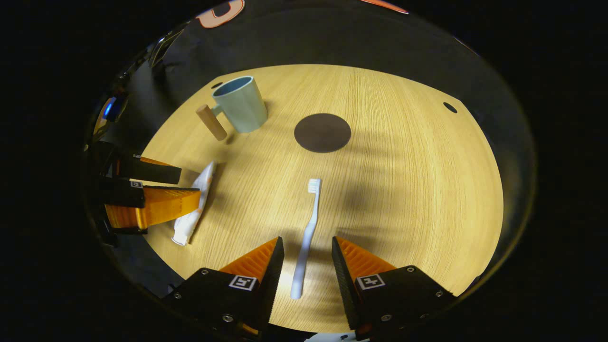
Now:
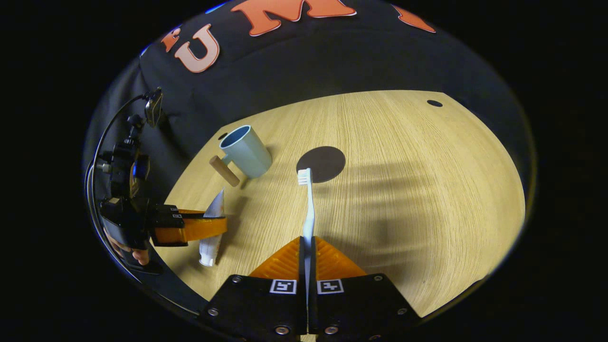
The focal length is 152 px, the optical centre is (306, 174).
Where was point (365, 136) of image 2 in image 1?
[376, 115]
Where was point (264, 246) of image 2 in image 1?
[246, 216]
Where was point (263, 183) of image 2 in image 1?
[253, 139]
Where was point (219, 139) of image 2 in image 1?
[213, 87]
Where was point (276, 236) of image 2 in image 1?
[260, 207]
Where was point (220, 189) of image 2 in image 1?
[203, 141]
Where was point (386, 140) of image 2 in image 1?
[396, 126]
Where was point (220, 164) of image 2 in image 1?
[208, 115]
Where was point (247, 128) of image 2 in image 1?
[247, 79]
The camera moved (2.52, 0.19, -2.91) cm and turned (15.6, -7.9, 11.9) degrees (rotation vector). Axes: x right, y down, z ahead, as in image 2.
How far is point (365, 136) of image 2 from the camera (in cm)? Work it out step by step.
Same point in image 1: (376, 115)
Lens distortion: too large to triangulate
Depth ~ 29.8 cm
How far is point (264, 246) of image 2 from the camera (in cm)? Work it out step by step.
Same point in image 1: (246, 216)
Lens distortion: too large to triangulate
Depth ~ 19.6 cm
